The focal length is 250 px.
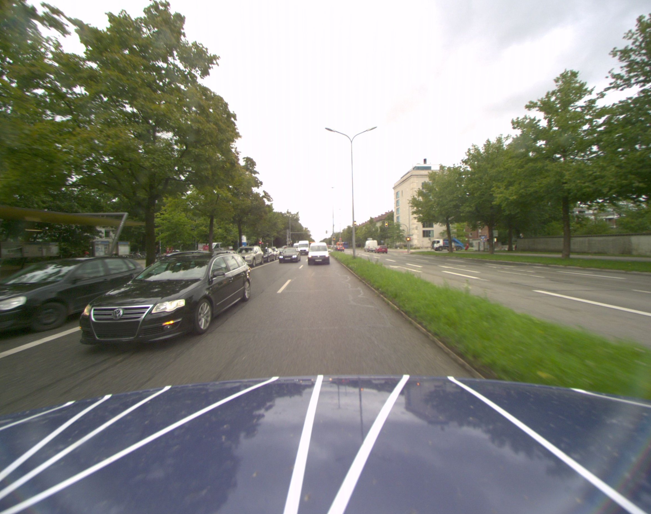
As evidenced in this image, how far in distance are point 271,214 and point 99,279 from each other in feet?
85.7

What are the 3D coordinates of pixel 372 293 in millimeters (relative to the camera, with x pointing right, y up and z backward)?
(1491, -1154, -8118)

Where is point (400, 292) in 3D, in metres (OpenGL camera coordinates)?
(1.87, -0.90, -6.46)

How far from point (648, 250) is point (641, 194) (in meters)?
11.4

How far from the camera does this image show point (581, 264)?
16.7 metres

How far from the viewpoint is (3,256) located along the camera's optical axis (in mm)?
16912

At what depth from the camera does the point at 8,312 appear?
460 centimetres

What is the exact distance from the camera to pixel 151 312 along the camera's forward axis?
390cm

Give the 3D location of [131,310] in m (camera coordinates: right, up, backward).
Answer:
(-2.92, -0.80, -3.79)

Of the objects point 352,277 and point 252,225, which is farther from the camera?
point 252,225

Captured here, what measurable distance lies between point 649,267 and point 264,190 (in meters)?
28.0

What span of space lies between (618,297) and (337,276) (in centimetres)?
973

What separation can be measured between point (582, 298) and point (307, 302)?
794cm

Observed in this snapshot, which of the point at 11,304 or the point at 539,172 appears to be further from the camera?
the point at 539,172

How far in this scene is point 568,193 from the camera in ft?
56.8

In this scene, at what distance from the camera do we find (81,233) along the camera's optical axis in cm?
2362

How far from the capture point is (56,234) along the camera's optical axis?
76.9ft

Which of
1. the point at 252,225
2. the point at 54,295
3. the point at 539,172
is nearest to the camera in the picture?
the point at 54,295

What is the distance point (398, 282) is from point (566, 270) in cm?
1382

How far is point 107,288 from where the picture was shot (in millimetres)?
6543

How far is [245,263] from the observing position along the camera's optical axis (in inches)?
766

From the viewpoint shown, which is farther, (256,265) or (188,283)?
(256,265)

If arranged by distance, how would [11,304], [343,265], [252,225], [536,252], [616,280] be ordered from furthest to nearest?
[536,252]
[252,225]
[343,265]
[616,280]
[11,304]
